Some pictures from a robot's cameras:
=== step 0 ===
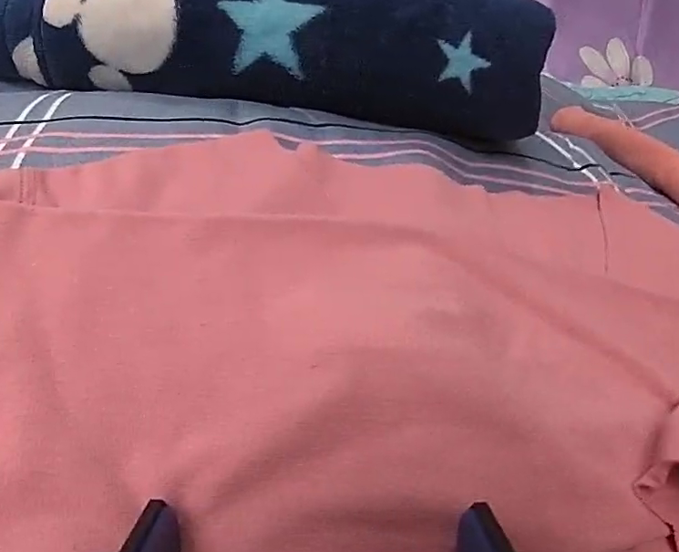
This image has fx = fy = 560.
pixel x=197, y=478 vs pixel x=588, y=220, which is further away pixel x=588, y=220
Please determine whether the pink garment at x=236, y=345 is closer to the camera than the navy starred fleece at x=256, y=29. yes
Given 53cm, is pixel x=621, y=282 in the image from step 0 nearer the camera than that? yes
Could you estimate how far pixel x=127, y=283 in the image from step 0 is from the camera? approx. 15.3cm
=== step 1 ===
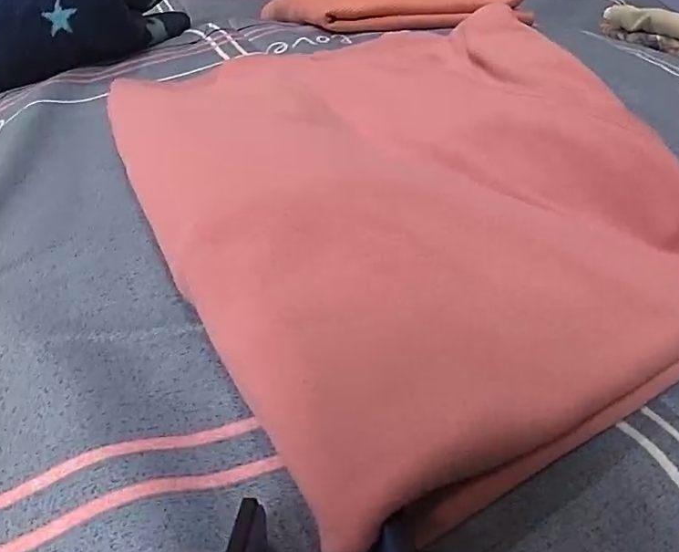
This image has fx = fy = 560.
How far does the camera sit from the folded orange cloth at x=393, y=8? approx. 41.7cm
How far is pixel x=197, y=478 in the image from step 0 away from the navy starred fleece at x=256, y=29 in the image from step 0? approx. 22.7cm
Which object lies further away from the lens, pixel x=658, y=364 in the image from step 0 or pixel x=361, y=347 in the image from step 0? pixel x=658, y=364 in the image from step 0
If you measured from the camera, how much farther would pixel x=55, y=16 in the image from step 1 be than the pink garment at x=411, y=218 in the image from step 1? approx. 16.6cm
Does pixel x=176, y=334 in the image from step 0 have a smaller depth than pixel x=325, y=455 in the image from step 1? no
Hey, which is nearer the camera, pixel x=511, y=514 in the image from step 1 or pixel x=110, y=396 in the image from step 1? pixel x=511, y=514 in the image from step 1
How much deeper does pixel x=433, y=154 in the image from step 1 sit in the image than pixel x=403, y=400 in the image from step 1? approx. 8.9cm
